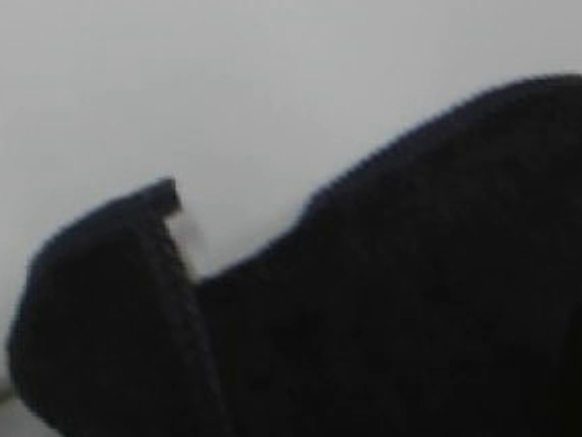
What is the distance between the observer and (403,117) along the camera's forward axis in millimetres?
217

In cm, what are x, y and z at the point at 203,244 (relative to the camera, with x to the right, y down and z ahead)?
(-1.7, 0.5, 20.0)

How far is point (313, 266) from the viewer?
0.194 m

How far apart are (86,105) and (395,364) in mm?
89

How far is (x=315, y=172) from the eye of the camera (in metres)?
0.210

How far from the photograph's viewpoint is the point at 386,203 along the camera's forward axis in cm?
20.1

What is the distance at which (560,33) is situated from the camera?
9.00 inches

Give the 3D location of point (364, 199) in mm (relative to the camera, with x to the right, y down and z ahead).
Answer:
(14, -4, 201)

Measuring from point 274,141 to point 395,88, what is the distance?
3.0 centimetres

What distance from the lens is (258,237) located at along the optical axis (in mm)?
201

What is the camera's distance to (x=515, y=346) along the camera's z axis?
0.611 ft

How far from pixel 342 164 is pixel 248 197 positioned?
0.021 meters

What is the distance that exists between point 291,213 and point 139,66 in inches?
2.10

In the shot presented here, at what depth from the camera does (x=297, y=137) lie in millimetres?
214

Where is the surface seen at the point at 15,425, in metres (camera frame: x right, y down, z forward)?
(-0.049, 0.037, 0.181)

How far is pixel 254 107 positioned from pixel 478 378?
0.075 metres

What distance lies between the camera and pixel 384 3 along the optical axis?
236 millimetres

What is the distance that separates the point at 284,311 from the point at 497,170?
52 millimetres
